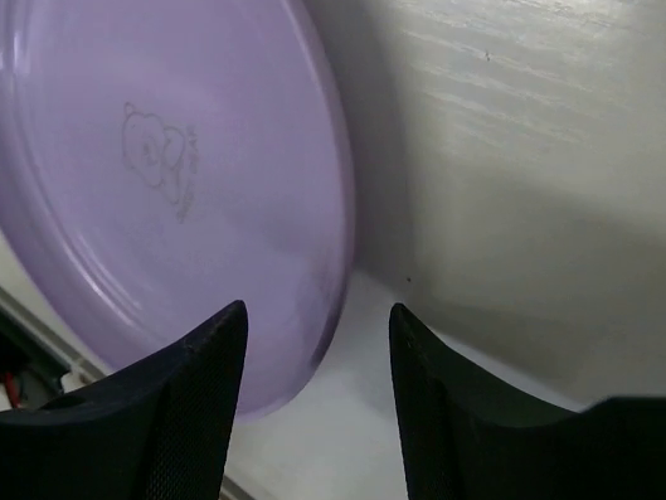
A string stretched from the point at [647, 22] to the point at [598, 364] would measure 80 mm.
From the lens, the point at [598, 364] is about 126 mm away.
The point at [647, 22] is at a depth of 95 mm.
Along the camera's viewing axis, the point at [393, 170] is 137 mm out.
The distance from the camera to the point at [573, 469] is 40 mm.
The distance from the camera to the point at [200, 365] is 99 mm.
